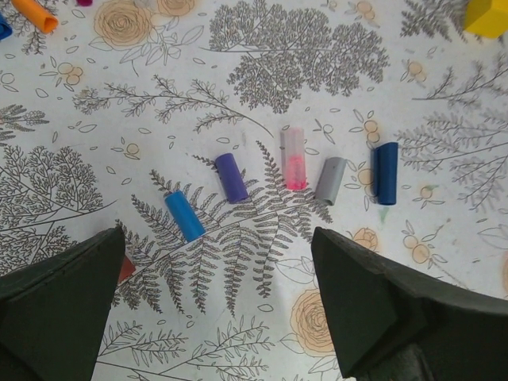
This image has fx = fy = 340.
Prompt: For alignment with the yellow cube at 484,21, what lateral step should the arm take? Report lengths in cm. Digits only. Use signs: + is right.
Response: 19.6

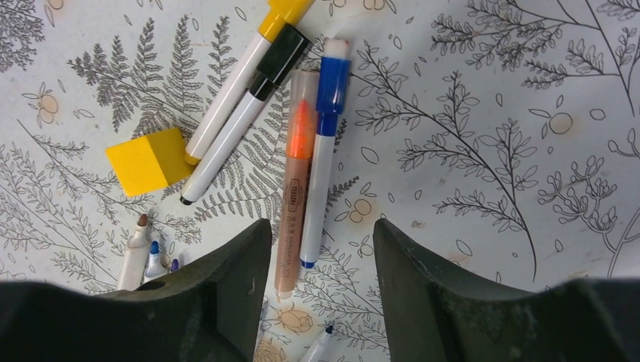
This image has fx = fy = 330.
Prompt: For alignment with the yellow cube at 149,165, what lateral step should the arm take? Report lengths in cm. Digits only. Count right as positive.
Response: -7.9

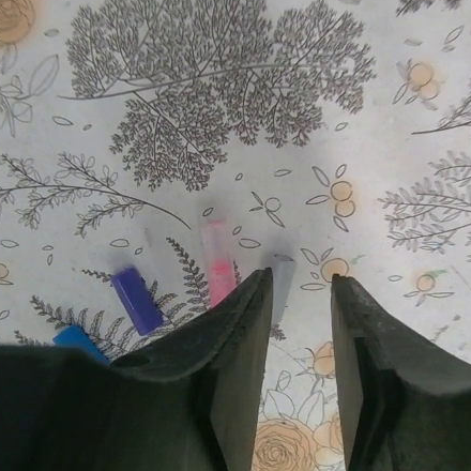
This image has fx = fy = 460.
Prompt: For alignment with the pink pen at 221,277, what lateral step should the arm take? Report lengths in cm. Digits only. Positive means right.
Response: -3.5

